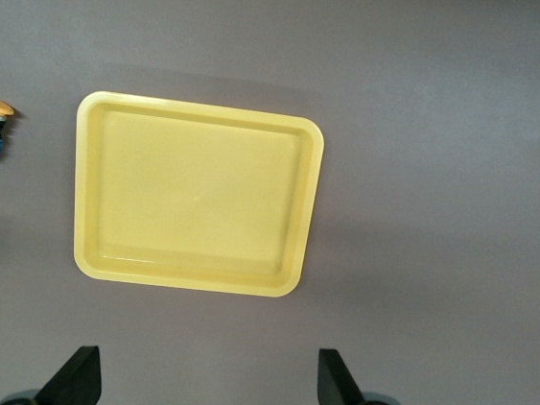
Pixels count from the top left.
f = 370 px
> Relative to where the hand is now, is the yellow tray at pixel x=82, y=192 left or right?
left
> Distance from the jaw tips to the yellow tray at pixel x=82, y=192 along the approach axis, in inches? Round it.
14
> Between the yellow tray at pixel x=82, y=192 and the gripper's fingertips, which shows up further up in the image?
the yellow tray at pixel x=82, y=192
